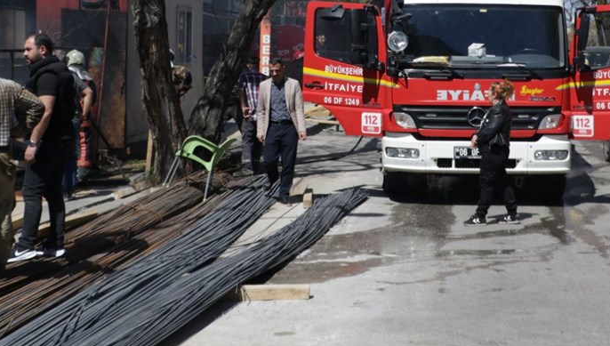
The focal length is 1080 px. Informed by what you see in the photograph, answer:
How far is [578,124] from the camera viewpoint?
12771 millimetres

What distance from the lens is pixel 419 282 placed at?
8526 mm

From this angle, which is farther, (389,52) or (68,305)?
(389,52)

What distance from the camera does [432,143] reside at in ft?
41.6

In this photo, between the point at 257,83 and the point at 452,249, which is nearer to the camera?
the point at 452,249

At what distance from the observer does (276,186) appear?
44.5ft

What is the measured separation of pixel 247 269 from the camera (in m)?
8.39

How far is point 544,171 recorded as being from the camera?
12512mm

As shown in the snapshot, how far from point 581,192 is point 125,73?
7.24m

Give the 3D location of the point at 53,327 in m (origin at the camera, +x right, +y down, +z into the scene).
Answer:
(-1.50, 0.92, 6.60)

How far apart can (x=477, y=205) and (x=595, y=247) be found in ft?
10.1

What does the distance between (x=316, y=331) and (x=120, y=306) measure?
128 cm

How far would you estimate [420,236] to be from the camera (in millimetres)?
10906

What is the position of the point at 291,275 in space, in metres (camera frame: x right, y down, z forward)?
(-0.11, 0.85, 8.99)

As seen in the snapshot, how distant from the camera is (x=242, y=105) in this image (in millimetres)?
15436

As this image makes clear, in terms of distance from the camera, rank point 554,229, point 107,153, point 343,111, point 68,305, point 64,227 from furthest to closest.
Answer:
point 107,153, point 343,111, point 554,229, point 64,227, point 68,305

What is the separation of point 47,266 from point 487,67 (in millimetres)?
6078

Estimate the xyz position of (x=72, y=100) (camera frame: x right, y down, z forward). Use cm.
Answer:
(-198, -63, 936)

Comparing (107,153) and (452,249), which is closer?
(452,249)

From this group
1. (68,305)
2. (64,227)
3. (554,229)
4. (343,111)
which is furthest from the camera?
(343,111)

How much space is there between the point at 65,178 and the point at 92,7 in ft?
15.5

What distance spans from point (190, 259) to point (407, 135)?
4694mm

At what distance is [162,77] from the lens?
48.0ft
